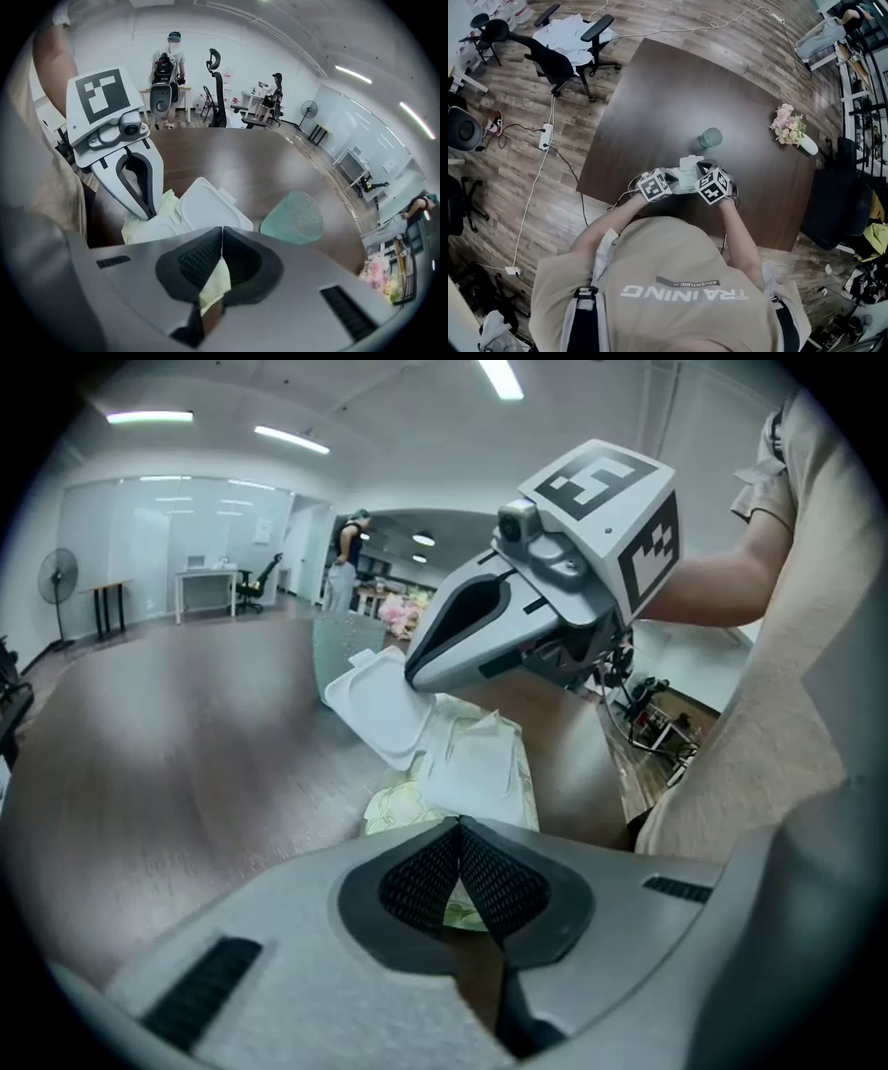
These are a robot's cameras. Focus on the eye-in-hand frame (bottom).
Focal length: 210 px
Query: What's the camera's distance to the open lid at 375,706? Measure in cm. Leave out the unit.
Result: 11.8
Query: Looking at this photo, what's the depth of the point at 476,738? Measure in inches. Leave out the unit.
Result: 5.6
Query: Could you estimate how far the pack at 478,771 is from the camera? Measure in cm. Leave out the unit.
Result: 12.2
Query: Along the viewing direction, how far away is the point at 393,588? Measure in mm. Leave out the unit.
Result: 2524
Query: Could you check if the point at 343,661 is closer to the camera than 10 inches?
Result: yes
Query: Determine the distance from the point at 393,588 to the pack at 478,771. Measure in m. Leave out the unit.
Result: 3.057
